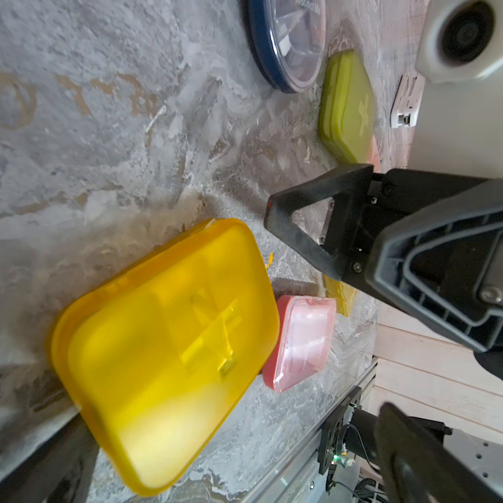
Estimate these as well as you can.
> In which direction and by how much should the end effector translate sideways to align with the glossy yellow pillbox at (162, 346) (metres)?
0.026 m to the left
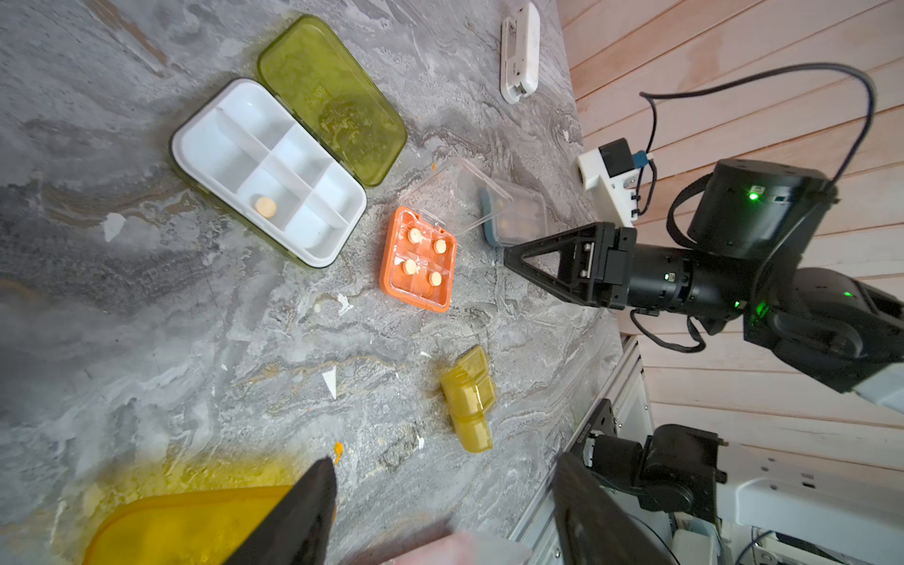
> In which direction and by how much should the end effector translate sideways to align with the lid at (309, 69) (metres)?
0.092 m to the left
